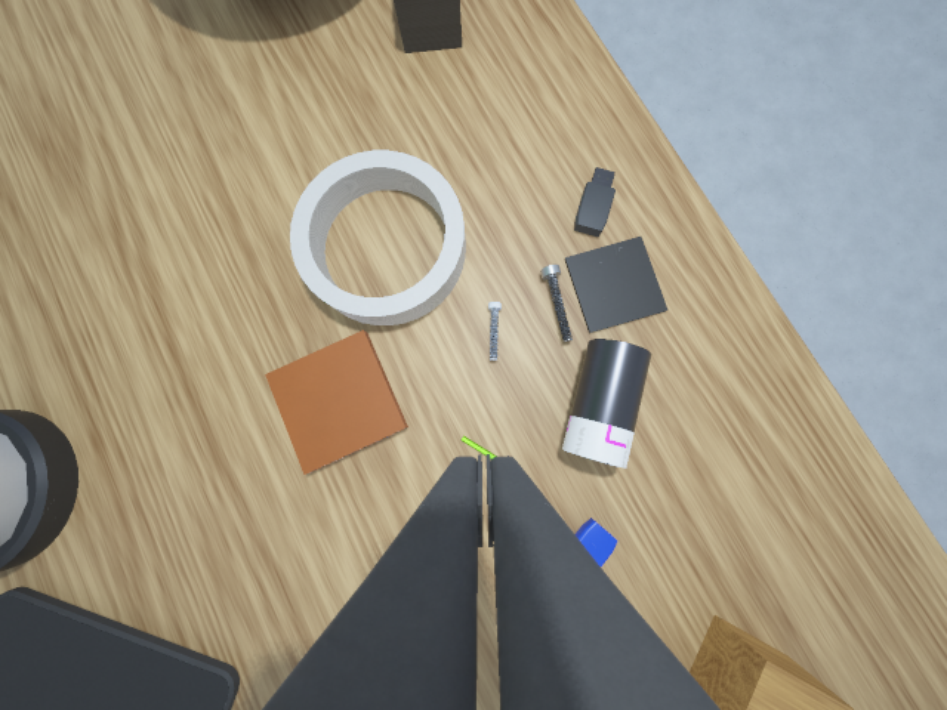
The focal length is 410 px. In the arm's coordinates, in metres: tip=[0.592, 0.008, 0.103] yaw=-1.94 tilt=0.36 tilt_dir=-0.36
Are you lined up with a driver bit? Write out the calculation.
Driver bit: pixel (477, 447)
Where the gripper would land: (484, 437)
Gap right in the picture: about -0.004 m
Gap up in the picture: about -0.005 m
Picture right, in the arm's axes = (cos(yaw), sin(yaw)) = (cos(-1.94), sin(-1.94)) = (-0.361, -0.933)
Picture up, in the arm's axes = (-sin(yaw), cos(yaw)) = (0.933, -0.361)
Move = gap right * picture right + gap up * picture up = -0.004 * (-0.361, -0.933) + (-0.005) * (0.933, -0.361) = (-0.003, 0.006) m
Target = tip + move = (0.592, 0.008) + (-0.003, 0.006) = (0.589, 0.014) m
Distance to move = sqrt((-0.003)^2 + 0.006^2) = 0.007 m
Lined up (within 0.02 m)? 0.007 < 0.02, so yes
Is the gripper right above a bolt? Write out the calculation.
Bolt: pixel (493, 329)
Where the gripper would land: (484, 437)
Gap right in the picture: about 0.007 m
Gap up in the picture: about 0.063 m
Picture right, in the arm's axes = (cos(yaw), sin(yaw)) = (cos(-1.94), sin(-1.94)) = (-0.361, -0.933)
Picture up, in the arm's axes = (-sin(yaw), cos(yaw)) = (0.933, -0.361)
Move = gap right * picture right + gap up * picture up = 0.007 * (-0.361, -0.933) + 0.063 * (0.933, -0.361) = (0.056, -0.029) m
Target = tip + move = (0.592, 0.008) + (0.056, -0.029) = (0.648, -0.021) m
Distance to move = sqrt(0.056^2 + (-0.029)^2) = 0.063 m
Lined up (within 0.02 m)? 0.063 >= 0.02, so no
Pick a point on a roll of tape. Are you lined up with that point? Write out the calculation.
Roll of tape: pixel (349, 188)
Where the gripper would land: (484, 437)
Gap right in the picture: about -0.076 m
Gap up in the picture: about 0.147 m
Picture right, in the arm's axes = (cos(yaw), sin(yaw)) = (cos(-1.94), sin(-1.94)) = (-0.361, -0.933)
Picture up, in the arm's axes = (-sin(yaw), cos(yaw)) = (0.933, -0.361)
Move = gap right * picture right + gap up * picture up = -0.076 * (-0.361, -0.933) + 0.147 * (0.933, -0.361) = (0.165, 0.018) m
Target = tip + move = (0.592, 0.008) + (0.165, 0.018) = (0.757, 0.026) m
Distance to move = sqrt(0.165^2 + 0.018^2) = 0.166 m
Lined up (within 0.02 m)? 0.166 >= 0.02, so no
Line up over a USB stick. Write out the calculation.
USB stick: pixel (595, 203)
Where the gripper would land: (484, 437)
Gap right in the picture: about 0.068 m
Gap up in the picture: about 0.135 m
Picture right, in the arm's axes = (cos(yaw), sin(yaw)) = (cos(-1.94), sin(-1.94)) = (-0.361, -0.933)
Picture up, in the arm's axes = (-sin(yaw), cos(yaw)) = (0.933, -0.361)
Move = gap right * picture right + gap up * picture up = 0.068 * (-0.361, -0.933) + 0.135 * (0.933, -0.361) = (0.101, -0.112) m
Target = tip + move = (0.592, 0.008) + (0.101, -0.112) = (0.693, -0.104) m
Distance to move = sqrt(0.101^2 + (-0.112)^2) = 0.151 m
Lined up before the move (within 0.02 m)? 0.151 >= 0.02, so no
